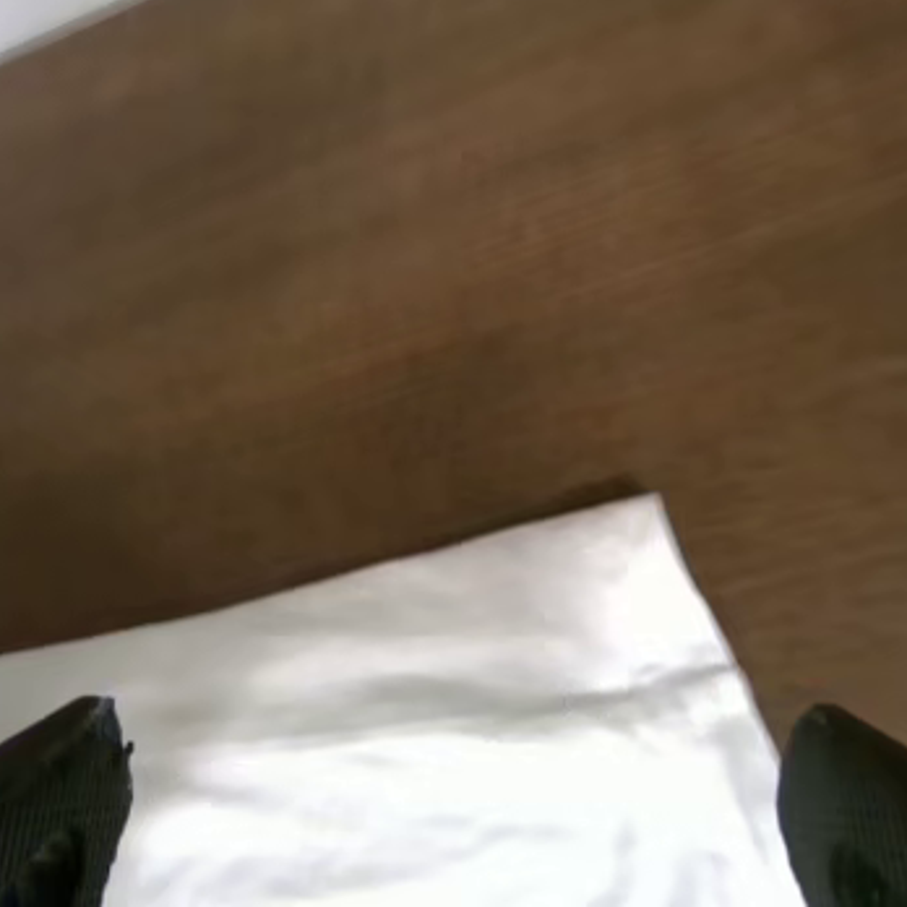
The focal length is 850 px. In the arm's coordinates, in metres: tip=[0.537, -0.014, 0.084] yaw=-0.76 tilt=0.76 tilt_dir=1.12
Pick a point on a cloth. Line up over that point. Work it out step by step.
Cloth: pixel (452, 728)
Spot straight below the gripper: (571, 717)
Error right in the image ≈ -0.026 m
Error up in the image ≈ -0.003 m
Image right, in the arm's axes = (cos(yaw), sin(yaw)) = (cos(-0.76), sin(-0.76)) = (0.725, -0.689)
Image up, in the arm's axes = (-sin(yaw), cos(yaw)) = (0.689, 0.725)
Move = error right × image right + error up × image up = -0.026 × (0.725, -0.689) + (-0.003) × (0.689, 0.725) = (-0.021, 0.016) m
New position = tip + move = (0.537, -0.014) + (-0.021, 0.016) = (0.516, 0.002) m
Distance to move = √((-0.021)² + 0.016²) = 0.026 m
Lined up already (within 0.02 m)? 0.026 ≥ 0.02, so no
